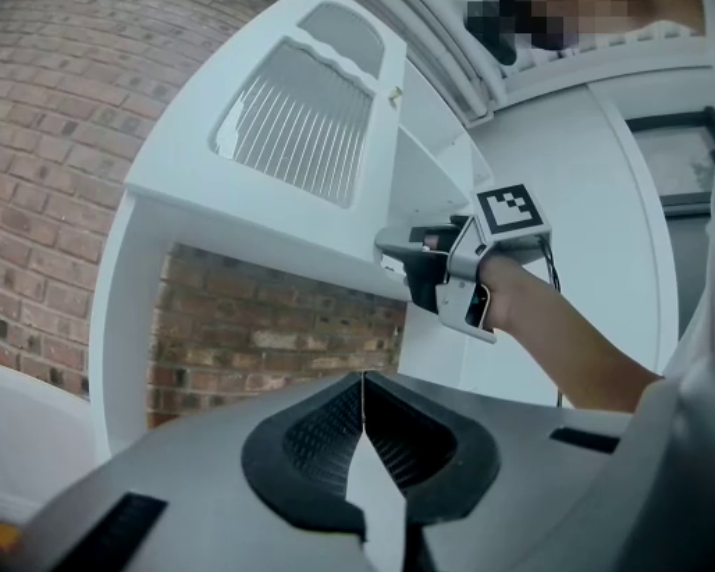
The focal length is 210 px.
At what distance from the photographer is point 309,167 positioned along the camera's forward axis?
231 mm

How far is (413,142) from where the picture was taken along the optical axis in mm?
401

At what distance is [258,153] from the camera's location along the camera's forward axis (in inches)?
7.56

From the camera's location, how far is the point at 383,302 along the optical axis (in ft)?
2.56

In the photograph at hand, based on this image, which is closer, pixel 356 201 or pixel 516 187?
pixel 516 187

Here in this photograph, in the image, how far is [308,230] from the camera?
0.726 feet

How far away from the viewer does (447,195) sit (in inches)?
22.79

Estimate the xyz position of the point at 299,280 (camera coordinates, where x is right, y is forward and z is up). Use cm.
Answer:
(-15.8, 56.4, 1.4)

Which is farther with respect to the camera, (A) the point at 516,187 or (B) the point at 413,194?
(B) the point at 413,194

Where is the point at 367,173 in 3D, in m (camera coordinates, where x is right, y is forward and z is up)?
(0.015, 0.276, 0.162)

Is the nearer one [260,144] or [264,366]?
[260,144]

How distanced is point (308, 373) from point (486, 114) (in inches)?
68.16

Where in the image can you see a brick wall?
[29, 170]

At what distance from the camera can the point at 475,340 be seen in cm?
77.5

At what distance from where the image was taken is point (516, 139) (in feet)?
3.17

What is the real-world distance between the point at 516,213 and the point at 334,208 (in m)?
0.20

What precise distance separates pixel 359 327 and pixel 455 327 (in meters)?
0.54

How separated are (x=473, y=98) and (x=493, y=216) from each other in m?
1.41
